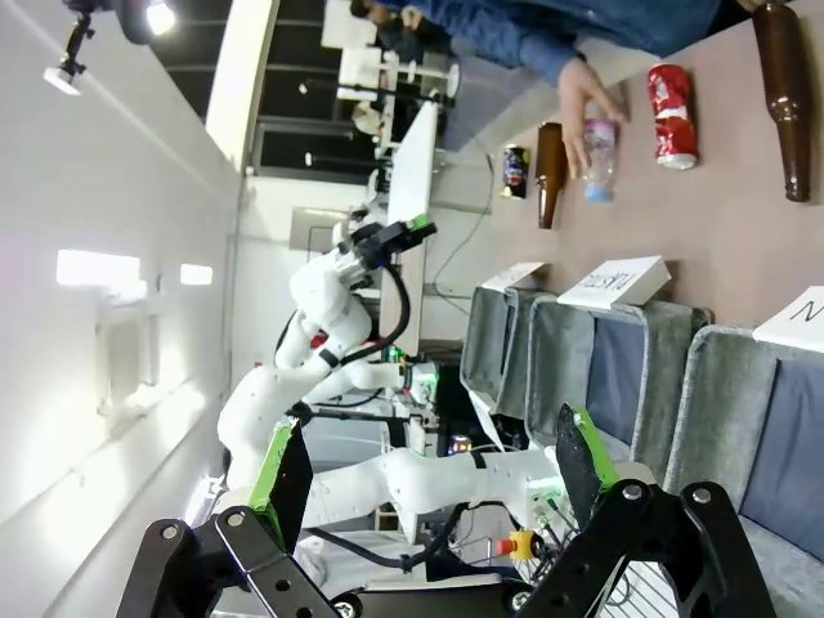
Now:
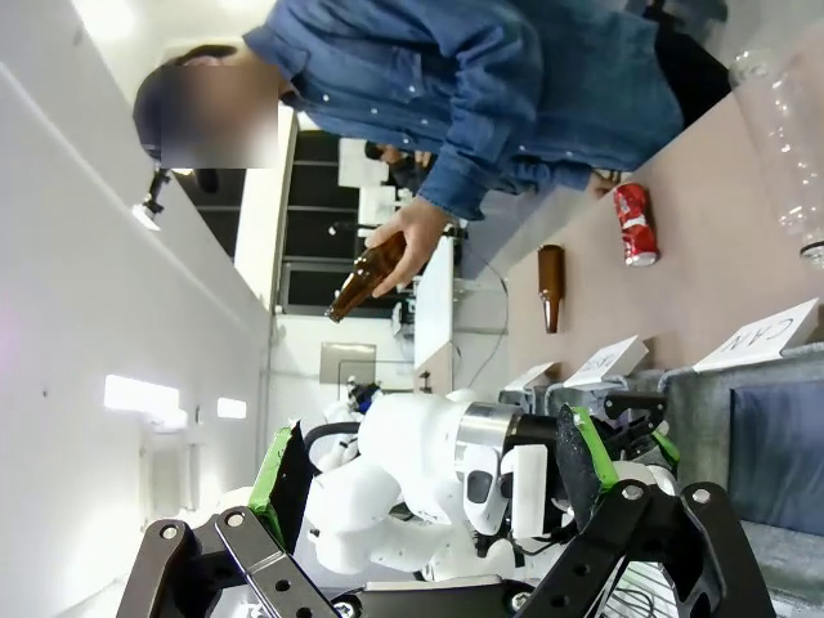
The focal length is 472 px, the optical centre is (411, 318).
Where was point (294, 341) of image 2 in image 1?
[264, 205]
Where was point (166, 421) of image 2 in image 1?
[124, 293]
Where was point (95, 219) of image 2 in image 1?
[50, 85]
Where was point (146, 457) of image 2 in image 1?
[102, 333]
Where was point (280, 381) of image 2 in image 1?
[248, 247]
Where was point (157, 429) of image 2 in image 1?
[114, 302]
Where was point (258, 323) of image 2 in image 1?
[227, 186]
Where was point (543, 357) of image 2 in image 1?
[532, 253]
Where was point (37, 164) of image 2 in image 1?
out of view
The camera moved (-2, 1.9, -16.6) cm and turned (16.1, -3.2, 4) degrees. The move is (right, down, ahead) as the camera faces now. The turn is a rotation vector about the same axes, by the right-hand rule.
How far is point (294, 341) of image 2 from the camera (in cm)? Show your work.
In image 1: (264, 205)
Lens distortion: small
With the camera's turn undone = (264, 205) rotated by (-16.1, 3.2, -4) degrees = (293, 350)
Disparity in y = 350 - 341 = 9 px, too small to triangulate
Estimated depth: about 550.2 cm
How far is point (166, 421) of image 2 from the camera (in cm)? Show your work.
In image 1: (124, 293)
Lens distortion: too large to triangulate
Estimated depth: about 278.2 cm
